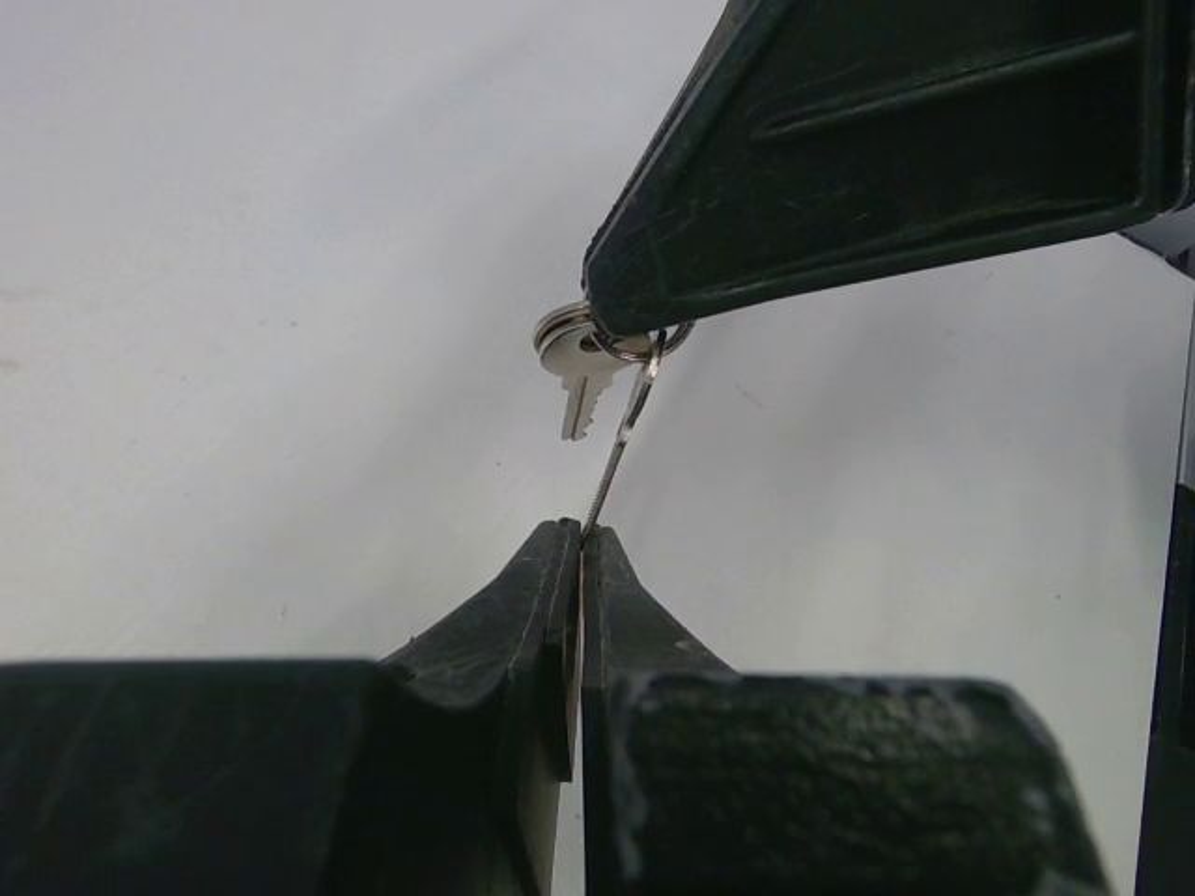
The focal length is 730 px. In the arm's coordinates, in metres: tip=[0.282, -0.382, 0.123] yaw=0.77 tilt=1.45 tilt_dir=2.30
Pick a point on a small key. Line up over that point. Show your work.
Small key: pixel (566, 346)
Spot straight below the gripper: (507, 674)
Error right in the image ~ -0.013 m (as if seen from straight overhead; perspective puts the point's pixel right of the landing spot)
Error up in the image ~ 0.013 m
Image right, in the arm's axes = (cos(yaw), sin(yaw)) = (cos(0.77), sin(0.77)) = (0.718, 0.696)
Image up, in the arm's axes = (-sin(yaw), cos(yaw)) = (-0.696, 0.718)
Move = error right * image right + error up * image up = -0.013 * (0.718, 0.696) + 0.013 * (-0.696, 0.718) = (-0.018, 0.000) m
Goal = tip + move = (0.282, -0.382) + (-0.018, 0.000) = (0.264, -0.382) m
Length of the move = sqrt((-0.018)**2 + 0.000**2) = 0.018 m
Lined up already (within 0.02 m)? 0.018 < 0.02, so yes
